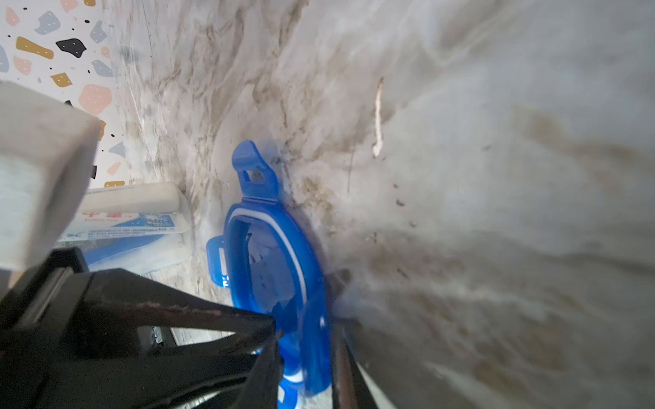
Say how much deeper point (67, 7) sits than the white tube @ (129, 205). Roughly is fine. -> 25 cm
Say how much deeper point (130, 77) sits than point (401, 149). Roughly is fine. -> 27 cm
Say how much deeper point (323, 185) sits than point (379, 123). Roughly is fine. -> 2 cm
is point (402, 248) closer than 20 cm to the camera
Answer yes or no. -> Yes
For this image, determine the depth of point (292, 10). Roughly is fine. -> 9 cm
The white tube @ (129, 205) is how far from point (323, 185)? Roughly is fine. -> 19 cm
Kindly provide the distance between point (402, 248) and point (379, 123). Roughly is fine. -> 3 cm
